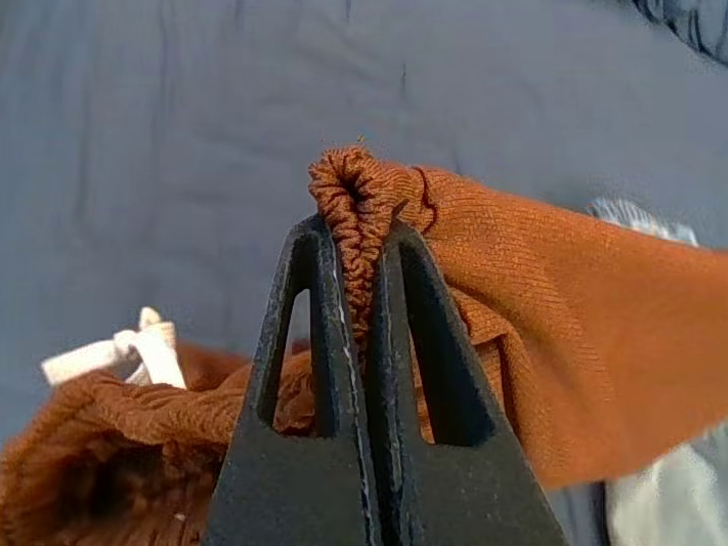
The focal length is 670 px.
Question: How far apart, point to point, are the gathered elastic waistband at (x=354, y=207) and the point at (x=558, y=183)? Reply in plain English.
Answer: It's about 27.3 inches.

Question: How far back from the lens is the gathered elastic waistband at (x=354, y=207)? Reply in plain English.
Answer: Depth: 5.8 inches.

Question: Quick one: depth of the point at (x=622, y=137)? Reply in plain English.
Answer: 34.8 inches from the camera.

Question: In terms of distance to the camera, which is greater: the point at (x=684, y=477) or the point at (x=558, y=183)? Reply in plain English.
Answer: The point at (x=558, y=183) is the farther one.

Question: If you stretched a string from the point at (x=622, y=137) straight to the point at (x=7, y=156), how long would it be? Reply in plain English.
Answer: Around 28.5 inches, point to point.

